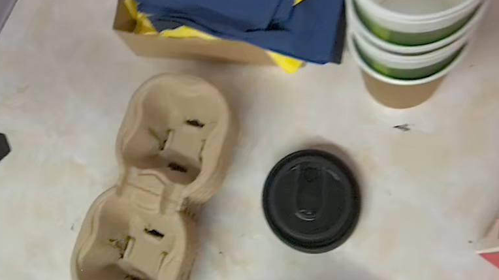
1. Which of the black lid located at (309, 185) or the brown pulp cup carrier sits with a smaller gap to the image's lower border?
the brown pulp cup carrier
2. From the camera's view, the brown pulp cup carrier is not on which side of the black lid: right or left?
right
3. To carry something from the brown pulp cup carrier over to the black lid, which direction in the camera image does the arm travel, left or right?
right
